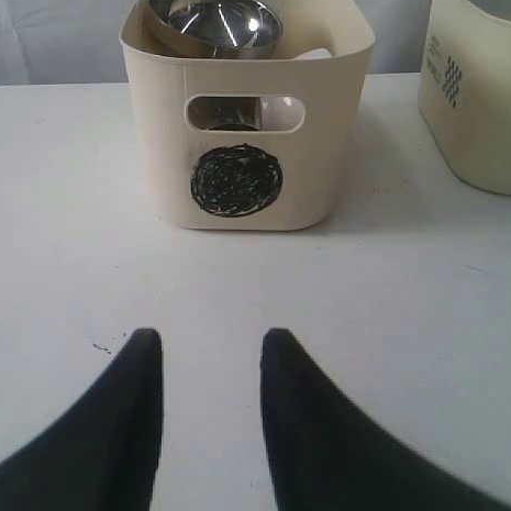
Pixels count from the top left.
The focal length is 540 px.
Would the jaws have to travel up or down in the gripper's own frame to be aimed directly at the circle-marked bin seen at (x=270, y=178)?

Down.

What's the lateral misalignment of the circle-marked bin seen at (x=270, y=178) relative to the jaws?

Right 4.5cm.

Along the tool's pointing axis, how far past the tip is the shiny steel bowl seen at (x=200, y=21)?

~41.0cm.

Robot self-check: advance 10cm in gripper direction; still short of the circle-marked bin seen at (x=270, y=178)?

Yes.

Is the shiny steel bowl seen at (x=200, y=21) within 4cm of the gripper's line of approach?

No.

